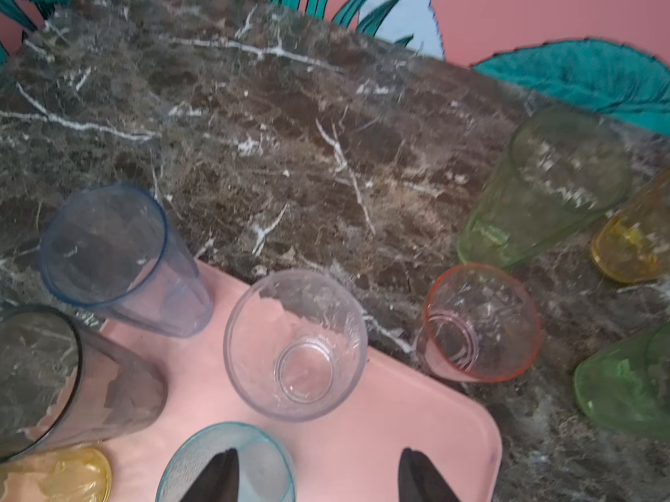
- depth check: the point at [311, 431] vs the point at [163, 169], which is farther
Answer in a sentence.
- Between the point at [311, 431] and the point at [163, 169], the more distant from the lens is the point at [163, 169].
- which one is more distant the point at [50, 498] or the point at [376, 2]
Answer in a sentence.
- Between the point at [50, 498] and the point at [376, 2], the one lying at greater depth is the point at [376, 2].
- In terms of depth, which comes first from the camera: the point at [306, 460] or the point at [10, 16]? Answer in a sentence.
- Looking at the point at [306, 460] and the point at [10, 16], what sits nearer the lens is the point at [306, 460].
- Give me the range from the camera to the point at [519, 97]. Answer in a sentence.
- Measured from the camera, the point at [519, 97] is 18.6 inches away.
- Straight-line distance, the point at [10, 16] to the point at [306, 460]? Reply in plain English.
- Straight-line distance, the point at [10, 16] to the point at [306, 460]: 29.3 inches.
